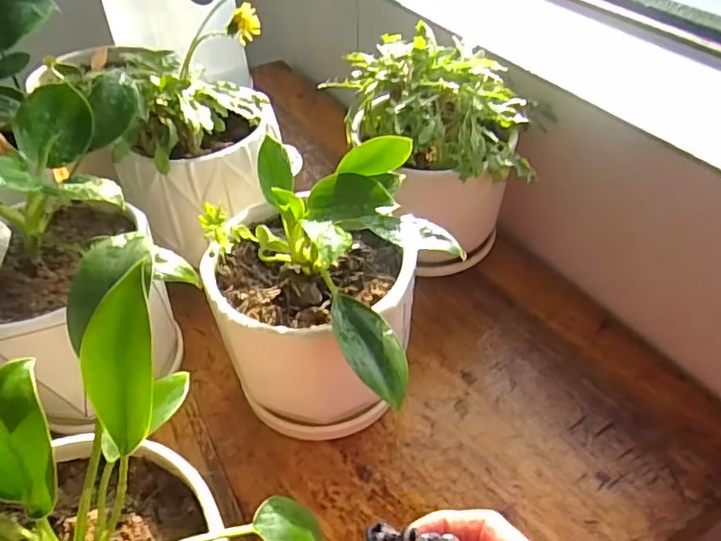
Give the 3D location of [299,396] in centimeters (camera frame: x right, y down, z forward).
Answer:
(-4.0, 8.4, 38.1)

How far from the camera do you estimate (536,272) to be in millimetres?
529

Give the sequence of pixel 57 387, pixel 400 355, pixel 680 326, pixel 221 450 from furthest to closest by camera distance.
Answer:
pixel 680 326 → pixel 221 450 → pixel 57 387 → pixel 400 355

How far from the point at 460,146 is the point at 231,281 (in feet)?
0.656

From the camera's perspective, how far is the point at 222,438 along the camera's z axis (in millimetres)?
417

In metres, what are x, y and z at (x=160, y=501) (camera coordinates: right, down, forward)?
(-0.093, 0.108, 0.266)

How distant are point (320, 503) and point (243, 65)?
563 mm

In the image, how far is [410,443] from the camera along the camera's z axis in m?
0.407

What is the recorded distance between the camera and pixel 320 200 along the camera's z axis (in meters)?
0.352

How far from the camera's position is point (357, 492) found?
383 mm

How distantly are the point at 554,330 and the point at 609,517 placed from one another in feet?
0.515

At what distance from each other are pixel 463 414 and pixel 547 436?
0.060m

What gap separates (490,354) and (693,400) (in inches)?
5.75

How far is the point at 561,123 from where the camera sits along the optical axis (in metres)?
0.463

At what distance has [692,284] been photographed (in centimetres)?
44.3

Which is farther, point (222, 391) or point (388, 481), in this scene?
point (222, 391)

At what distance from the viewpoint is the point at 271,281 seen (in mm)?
386

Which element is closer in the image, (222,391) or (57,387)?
(57,387)

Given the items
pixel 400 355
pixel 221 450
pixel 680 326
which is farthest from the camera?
pixel 680 326

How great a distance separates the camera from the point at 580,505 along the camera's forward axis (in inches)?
14.60

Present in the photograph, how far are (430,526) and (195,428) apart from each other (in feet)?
0.706

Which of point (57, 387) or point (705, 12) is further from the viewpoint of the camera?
point (705, 12)

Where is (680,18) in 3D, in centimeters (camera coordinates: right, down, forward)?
(28.3, -22.3, 51.0)
